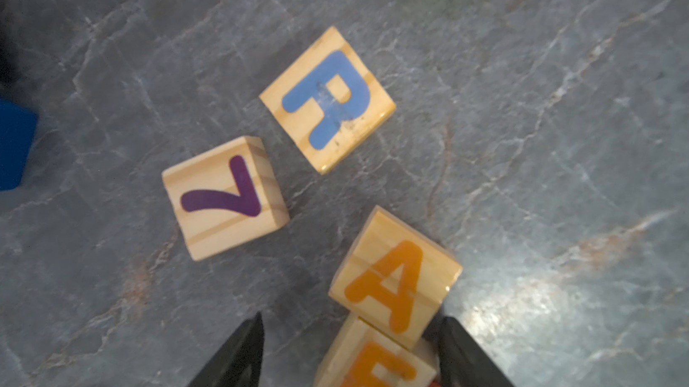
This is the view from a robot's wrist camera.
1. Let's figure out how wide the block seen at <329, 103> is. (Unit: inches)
The block seen at <329, 103>: about 1.1 inches.
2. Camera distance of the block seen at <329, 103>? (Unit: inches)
Depth: 3.3 inches.
